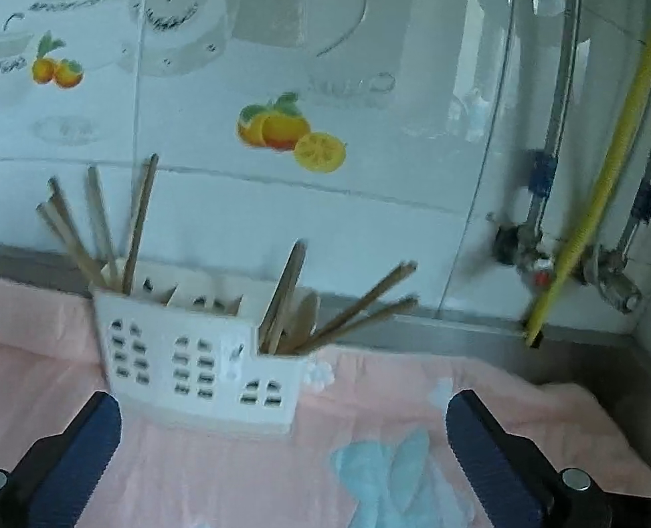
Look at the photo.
- The surface at (419, 25): how much farther than the surface at (508, 471)?
(1) 525 millimetres
(2) 1153 millimetres
(3) 2529 millimetres
(4) 239 millimetres
- (4)
- Estimate the distance from the camera to the surface at (98, 413).
(1) 190 millimetres
(2) 42 millimetres
(3) 89 millimetres
- (3)
- How distant is the surface at (461, 46) from the surface at (98, 413)?
(1) 377 millimetres
(2) 784 millimetres
- (1)
- What depth does the camera see the surface at (1, 1) at?
(1) 262 millimetres
(2) 415 millimetres
(3) 165 millimetres
(4) 657 millimetres
- (1)
- The surface at (461, 46) — depth?
(1) 320 millimetres
(2) 623 millimetres
- (1)
